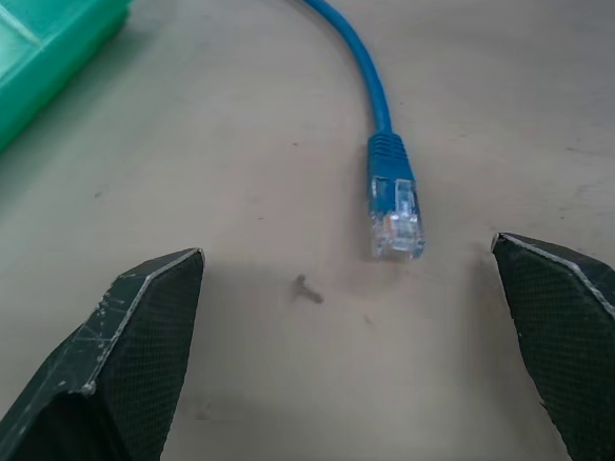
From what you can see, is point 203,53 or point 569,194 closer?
point 569,194

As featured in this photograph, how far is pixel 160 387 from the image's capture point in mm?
73

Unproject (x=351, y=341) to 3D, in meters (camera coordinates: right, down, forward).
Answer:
(0.010, 0.026, 0.095)

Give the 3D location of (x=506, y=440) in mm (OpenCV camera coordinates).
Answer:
(40, 43, 82)

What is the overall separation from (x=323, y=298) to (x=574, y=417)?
0.054 m

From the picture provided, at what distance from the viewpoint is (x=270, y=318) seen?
0.321 feet

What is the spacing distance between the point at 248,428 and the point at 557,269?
0.068m

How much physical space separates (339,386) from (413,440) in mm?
18

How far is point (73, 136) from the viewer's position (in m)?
0.128

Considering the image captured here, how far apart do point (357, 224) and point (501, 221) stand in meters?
0.038

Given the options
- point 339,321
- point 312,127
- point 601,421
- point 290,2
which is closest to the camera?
point 601,421

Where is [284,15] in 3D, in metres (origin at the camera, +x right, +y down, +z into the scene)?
(-0.008, -0.081, 0.155)

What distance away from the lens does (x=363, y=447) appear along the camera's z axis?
8.3 cm

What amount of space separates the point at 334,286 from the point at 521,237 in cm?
4.4

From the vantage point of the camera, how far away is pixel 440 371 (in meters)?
0.090

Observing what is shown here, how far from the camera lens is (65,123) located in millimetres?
131

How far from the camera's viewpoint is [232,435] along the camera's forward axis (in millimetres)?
83

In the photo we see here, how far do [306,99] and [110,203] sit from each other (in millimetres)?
67

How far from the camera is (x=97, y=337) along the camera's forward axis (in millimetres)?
62

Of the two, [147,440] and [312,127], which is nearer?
[147,440]

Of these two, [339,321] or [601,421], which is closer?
[601,421]

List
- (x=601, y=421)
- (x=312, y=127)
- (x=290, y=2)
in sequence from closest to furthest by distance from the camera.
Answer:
(x=601, y=421) → (x=312, y=127) → (x=290, y=2)

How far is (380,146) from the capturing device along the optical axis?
112 mm
